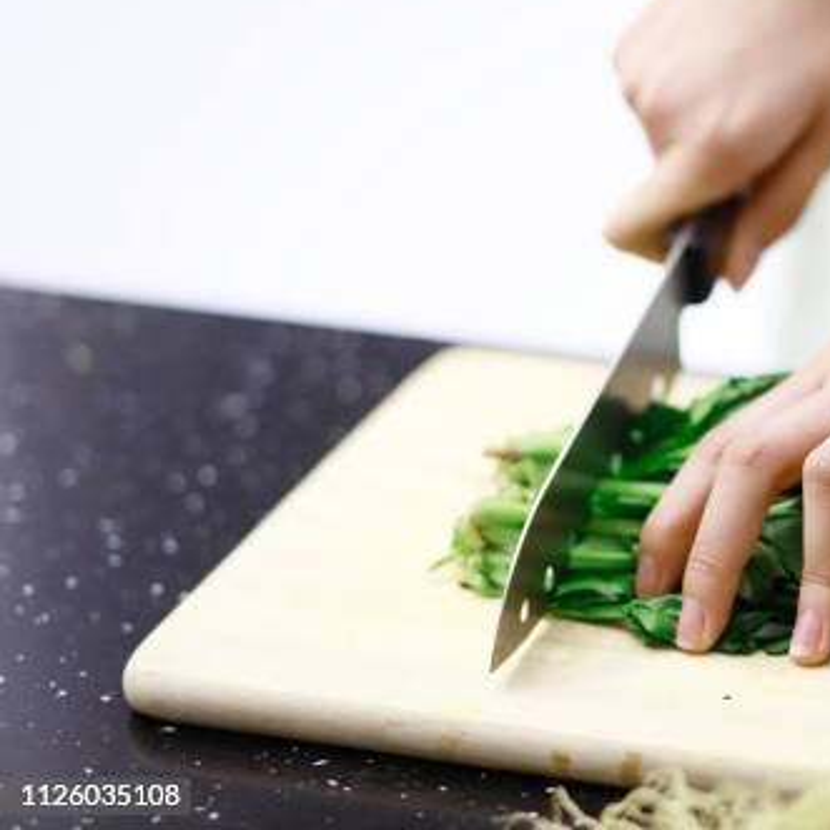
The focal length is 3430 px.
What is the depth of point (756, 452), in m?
1.037
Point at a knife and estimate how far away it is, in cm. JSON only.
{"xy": [608, 422], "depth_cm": 110.6}
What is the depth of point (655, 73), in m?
1.212
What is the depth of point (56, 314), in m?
1.296
